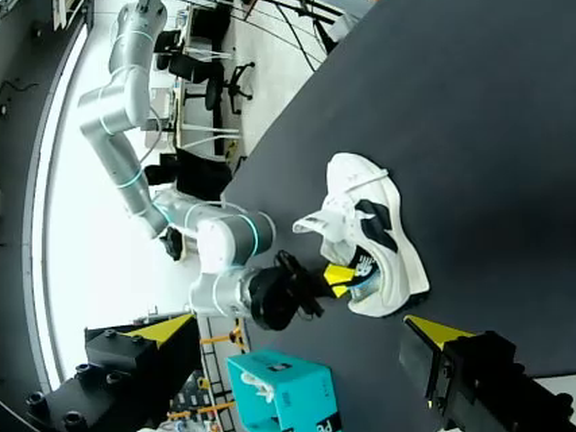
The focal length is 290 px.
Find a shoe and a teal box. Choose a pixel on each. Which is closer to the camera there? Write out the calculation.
Shoe: at (359, 226), depth ~ 41.0 cm
Teal box: at (296, 428), depth ~ 52.0 cm
Compare the depths: 41.0 < 52.0
Closer: shoe
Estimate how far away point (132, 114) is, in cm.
51.8
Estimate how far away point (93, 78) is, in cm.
311.0
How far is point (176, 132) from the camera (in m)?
3.066
